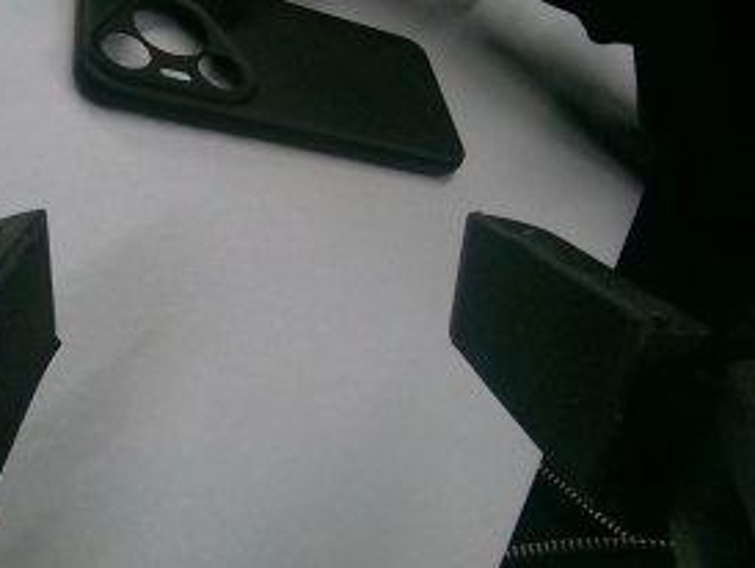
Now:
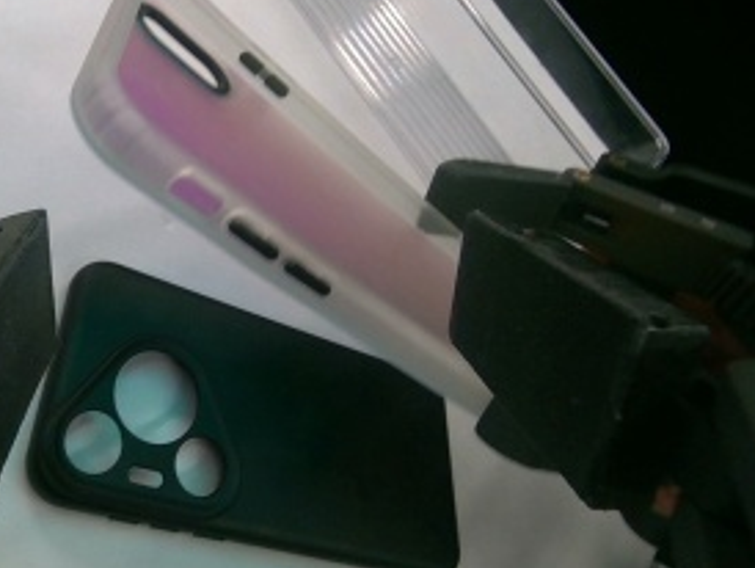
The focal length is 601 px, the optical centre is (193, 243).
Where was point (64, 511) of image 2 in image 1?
[112, 111]
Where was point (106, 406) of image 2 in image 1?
[130, 30]
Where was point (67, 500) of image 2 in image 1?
[112, 94]
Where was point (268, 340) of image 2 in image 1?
[258, 1]
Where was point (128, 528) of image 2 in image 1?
[171, 125]
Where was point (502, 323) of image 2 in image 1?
on the gripper
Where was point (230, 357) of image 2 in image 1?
[227, 9]
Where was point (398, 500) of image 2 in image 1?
[399, 110]
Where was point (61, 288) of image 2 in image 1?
out of view
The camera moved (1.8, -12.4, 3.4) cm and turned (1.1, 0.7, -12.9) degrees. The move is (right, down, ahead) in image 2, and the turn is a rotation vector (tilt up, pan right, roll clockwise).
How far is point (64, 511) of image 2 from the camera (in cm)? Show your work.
Same point in image 1: (112, 111)
Lens distortion: small
Without the rotation = (112, 111) rotated by (-1.1, -0.7, 12.9) degrees = (135, 107)
Parallax in y = 107 - 511 = -404 px
Pixels from centre = 107 - 243 = -136 px
Depth = (focal length × move down - pixels from centre × move ahead) / parallax = (601 × (-12.4) - (-136) × 3.4) / (-404) = (-7452.4 - (-462.4)) / (-404) = -6990 / (-404) = 17.3 cm
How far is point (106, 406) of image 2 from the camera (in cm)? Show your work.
Same point in image 1: (130, 30)
Lens distortion: small
Without the rotation = (130, 30) rotated by (-1.1, -0.7, 12.9) degrees = (171, 33)
Parallax in y = 33 - 406 = -373 px
Pixels from centre = 33 - 243 = -210 px
Depth = (focal length × move down - pixels from centre × move ahead) / parallax = (601 × (-12.4) - (-210) × 3.4) / (-373) = (-7452.4 - (-714)) / (-373) = -6738.4 / (-373) = 18.1 cm
